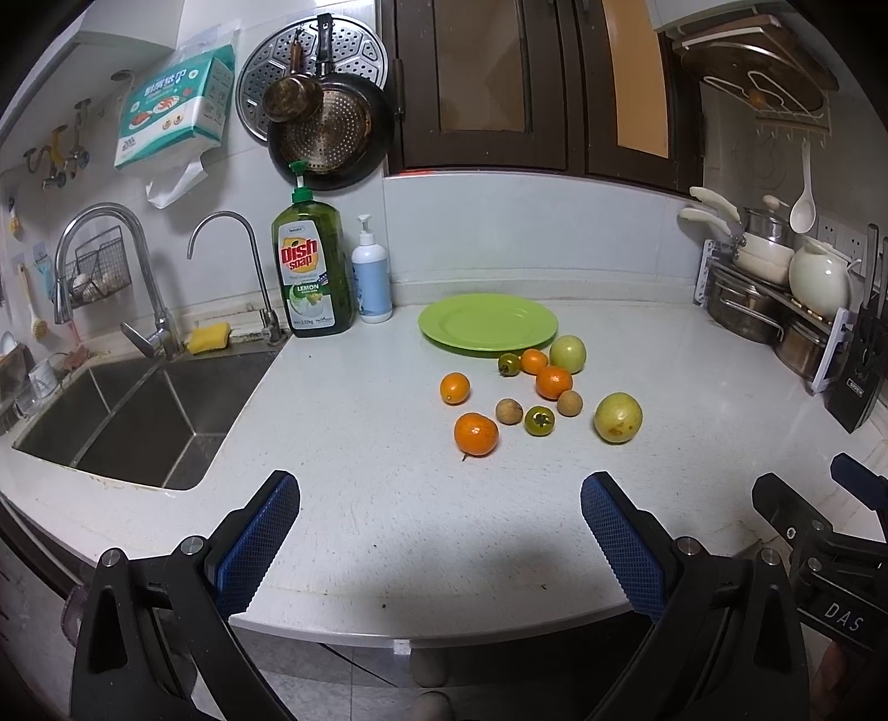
(1) Not the length, the width: how wide is the orange?
Solution: 4.1 cm
(2) What depth does the camera see the green apple at?
Solution: 40.8 cm
(3) In this image, which is closer: the large yellow-green fruit or the pump bottle?
Solution: the large yellow-green fruit
(4) depth check: the bare green plate vs the orange, which is farther
Solution: the bare green plate
(5) Distance between the bare green plate located at (487, 323) and the green apple located at (568, 354) please
Solution: 17.8 cm
